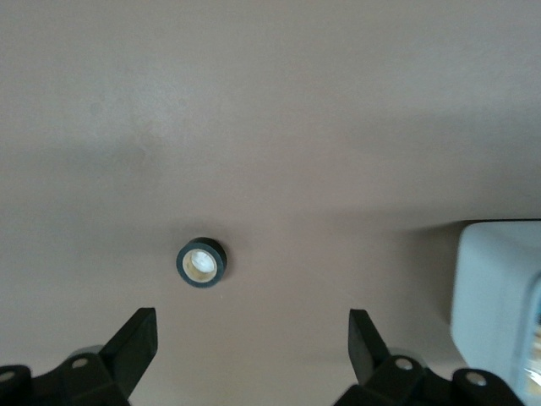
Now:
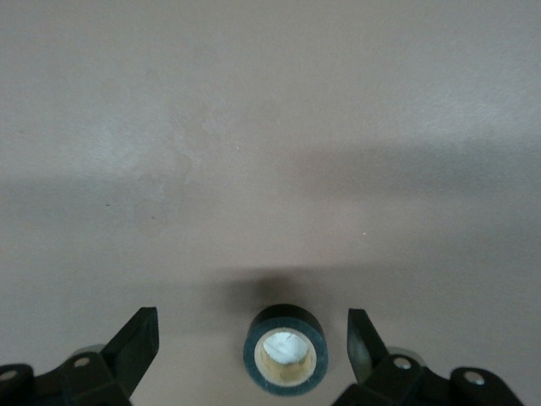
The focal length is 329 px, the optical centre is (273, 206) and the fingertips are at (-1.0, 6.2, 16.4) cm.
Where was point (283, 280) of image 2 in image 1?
[204, 223]
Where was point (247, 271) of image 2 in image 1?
[184, 217]
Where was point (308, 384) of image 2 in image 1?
[213, 281]
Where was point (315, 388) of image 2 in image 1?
[217, 284]
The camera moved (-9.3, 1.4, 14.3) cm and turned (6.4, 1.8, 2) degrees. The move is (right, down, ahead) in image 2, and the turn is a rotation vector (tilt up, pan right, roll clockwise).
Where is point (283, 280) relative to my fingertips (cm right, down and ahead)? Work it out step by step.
Same point in image 1: (204, 223)
Lens distortion: small
With the camera's turn undone = (204, 223) rotated by (-6.4, -1.8, -2) degrees = (193, 263)
Parallax in x = 193 - 283 = -90 px
Pixels from centre = 193 - 273 = -80 px
Depth = (focal length * move right - pixels from centre * move ahead) / parallax = (329 * (-9.3) - (-80) * 14.3) / (-90) = (-3059.7 - (-1144)) / (-90) = -1915.7 / (-90) = 21.3 cm
Right of the camera = (x - centre x) * depth / focal length = (283 - 273) * 21.3 / 329 = 0.6 cm
Down from the camera = (y - centre y) * depth / focal length = (280 - 206) * 21.3 / 329 = 4.8 cm
From the fingertips = (right, down, depth) - fingertips = (0.6, 4.8, 21.3) - (-1.0, 6.2, 16.4) = (1.6, -1.4, 4.9) cm
Is that point where the fingertips would close? no
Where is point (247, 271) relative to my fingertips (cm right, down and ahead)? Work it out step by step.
Same point in image 1: (184, 217)
Lens distortion: small
With the camera's turn undone = (184, 217) rotated by (-6.4, -1.8, -2) degrees = (173, 258)
Parallax in x = 173 - 247 = -74 px
Pixels from centre = 173 - 273 = -100 px
Depth = (focal length * move right - pixels from centre * move ahead) / parallax = (329 * (-9.3) - (-100) * 14.3) / (-74) = (-3059.7 - (-1430)) / (-74) = -1629.7 / (-74) = 22.0 cm
Right of the camera = (x - centre x) * depth / focal length = (247 - 273) * 22.0 / 329 = -1.7 cm
Down from the camera = (y - centre y) * depth / focal length = (271 - 206) * 22.0 / 329 = 4.3 cm
From the fingertips = (right, down, depth) - fingertips = (-1.7, 4.3, 22.0) - (-1.0, 6.2, 16.4) = (-0.7, -1.9, 5.6) cm
Is that point where the fingertips would close? no
